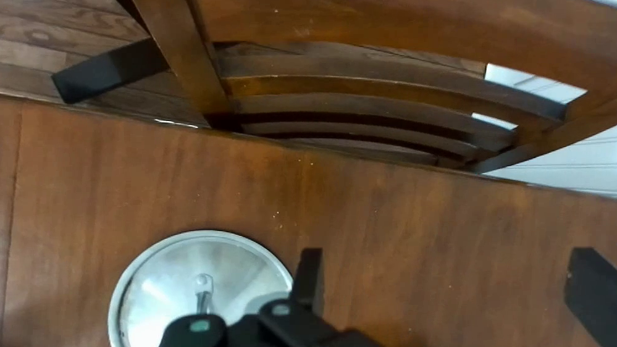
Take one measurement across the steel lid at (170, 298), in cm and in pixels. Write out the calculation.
Physical size ~ 17.7 cm
Edge pixels: (108, 335), (262, 246)
Size in the image = sqrt((262 - 108)**2 + (335 - 246)**2) = 178 px
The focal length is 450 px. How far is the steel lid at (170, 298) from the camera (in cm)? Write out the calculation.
Depth = focal length * physical size / size in the image = 450 * 17.7 / 178 = 44.7 cm
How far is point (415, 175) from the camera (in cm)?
50.3
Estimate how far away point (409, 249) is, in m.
0.51
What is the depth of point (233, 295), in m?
0.48
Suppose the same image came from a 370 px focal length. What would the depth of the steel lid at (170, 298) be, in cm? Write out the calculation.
Depth = focal length * physical size / size in the image = 370 * 17.7 / 178 = 36.8 cm
